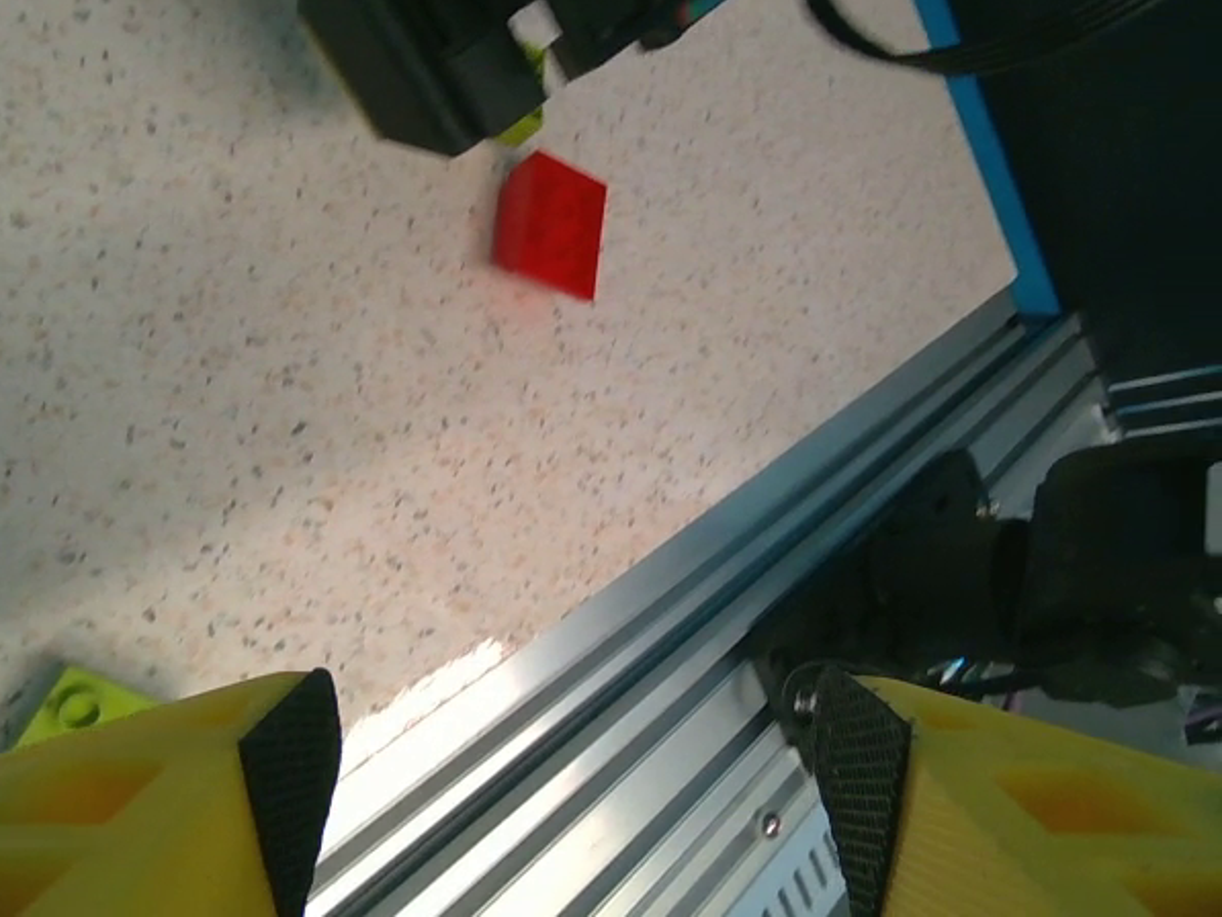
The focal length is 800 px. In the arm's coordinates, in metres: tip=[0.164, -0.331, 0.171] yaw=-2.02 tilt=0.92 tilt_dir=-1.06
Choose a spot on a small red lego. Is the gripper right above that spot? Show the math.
Small red lego: pixel (551, 205)
Spot straight below the gripper: (233, 659)
Offset right in the image ≈ 0.084 m
Offset up in the image ≈ 0.152 m
Image right, in the arm's axes = (cos(yaw), sin(yaw)) = (cos(-2.02), sin(-2.02)) = (-0.434, -0.901)
Image up, in the arm's axes = (-sin(yaw), cos(yaw)) = (0.901, -0.434)
Move = offset right × image right + offset up × image up = 0.084 × (-0.434, -0.901) + 0.152 × (0.901, -0.434) = (0.100, -0.142) m
New position = tip + move = (0.164, -0.331) + (0.100, -0.142) = (0.264, -0.473) m
Length of the move = √(0.100² + (-0.142)²) = 0.174 m
Lined up (within 0.02 m)? 0.174 ≥ 0.02, so no
